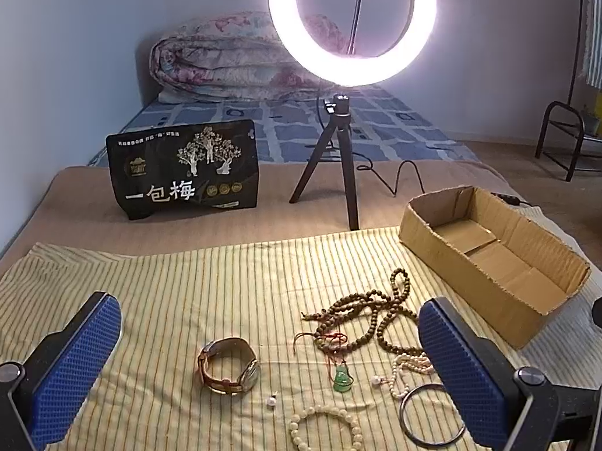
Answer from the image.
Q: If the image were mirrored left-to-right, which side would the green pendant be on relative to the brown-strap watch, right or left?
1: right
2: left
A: 2: left
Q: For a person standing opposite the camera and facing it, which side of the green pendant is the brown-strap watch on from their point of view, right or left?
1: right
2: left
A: 1: right
